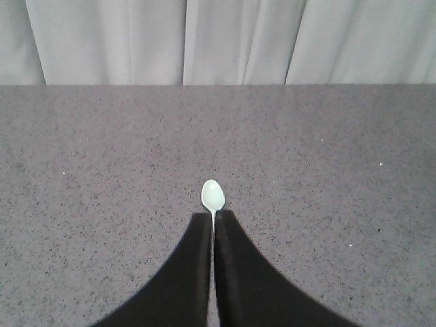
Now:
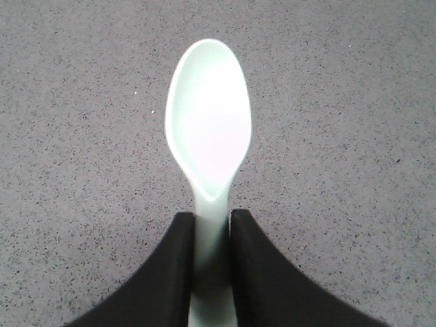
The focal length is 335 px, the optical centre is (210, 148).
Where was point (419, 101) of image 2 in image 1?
[388, 181]
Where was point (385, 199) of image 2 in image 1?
[373, 265]
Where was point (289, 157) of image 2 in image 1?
[280, 228]
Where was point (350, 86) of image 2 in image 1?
[327, 170]
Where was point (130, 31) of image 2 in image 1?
[137, 131]
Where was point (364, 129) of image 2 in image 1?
[344, 204]
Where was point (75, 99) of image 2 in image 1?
[87, 183]
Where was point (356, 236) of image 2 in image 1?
[351, 299]
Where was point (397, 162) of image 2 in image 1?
[378, 232]
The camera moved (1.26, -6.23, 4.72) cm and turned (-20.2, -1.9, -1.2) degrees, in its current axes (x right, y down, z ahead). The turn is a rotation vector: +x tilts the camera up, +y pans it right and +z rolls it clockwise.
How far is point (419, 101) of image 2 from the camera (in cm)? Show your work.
Match in image 1: (388, 181)
Lens distortion: small
Corrected for the turn = (388, 181) rotated by (20.2, 1.9, 1.2) degrees = (408, 64)
Disparity in y = 64 − 101 = -37 px
Pixels from centre = 64 − 148 = -84 px
Depth = (focal length × move down − pixels from centre × move ahead) / disparity = (335 × (-6.23) − (-84) × 4.72) / (-37) = (-2087.05 − (-396.48)) / (-37) = -1690.57 / (-37) = 45.7 cm
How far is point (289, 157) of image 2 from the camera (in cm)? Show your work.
Match in image 1: (280, 228)
Lens distortion: small
Corrected for the turn = (280, 228) rotated by (20.2, 1.9, 1.2) degrees = (290, 110)
Disparity in y = 110 − 157 = -47 px
Pixels from centre = 110 − 148 = -38 px
Depth = (focal length × move down − pixels from centre × move ahead) / disparity = (335 × (-6.23) − (-38) × 4.72) / (-47) = (-2087.05 − (-179.36)) / (-47) = -1907.69 / (-47) = 40.6 cm
